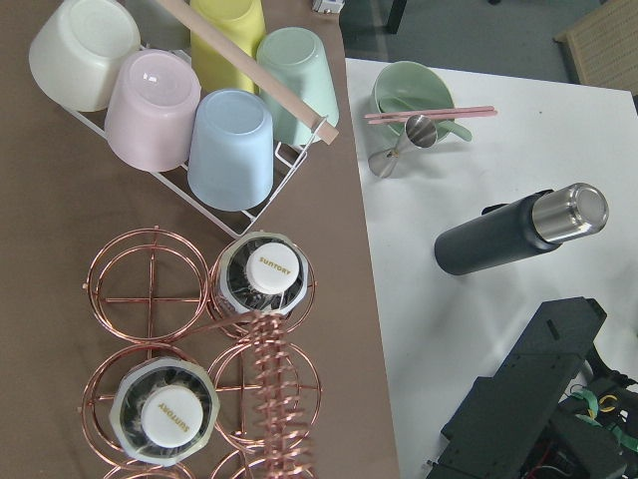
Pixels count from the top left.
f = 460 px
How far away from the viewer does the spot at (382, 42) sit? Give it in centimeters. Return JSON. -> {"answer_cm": 172.3}
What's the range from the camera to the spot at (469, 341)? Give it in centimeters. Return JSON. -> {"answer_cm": 67.7}
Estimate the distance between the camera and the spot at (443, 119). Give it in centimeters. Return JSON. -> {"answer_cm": 68.1}
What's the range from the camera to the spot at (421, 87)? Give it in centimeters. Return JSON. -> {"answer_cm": 71.1}
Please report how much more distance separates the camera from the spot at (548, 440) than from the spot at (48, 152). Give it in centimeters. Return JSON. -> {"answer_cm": 10.2}
